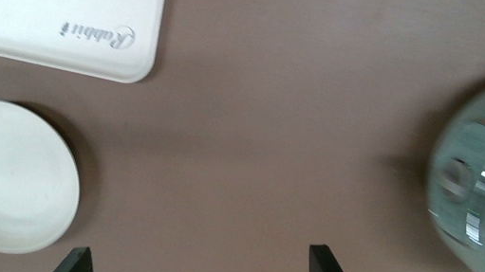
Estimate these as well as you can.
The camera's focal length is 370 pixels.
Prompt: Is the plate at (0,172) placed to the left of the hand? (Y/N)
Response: Y.

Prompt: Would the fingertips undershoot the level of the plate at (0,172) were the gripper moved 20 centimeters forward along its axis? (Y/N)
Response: Y.

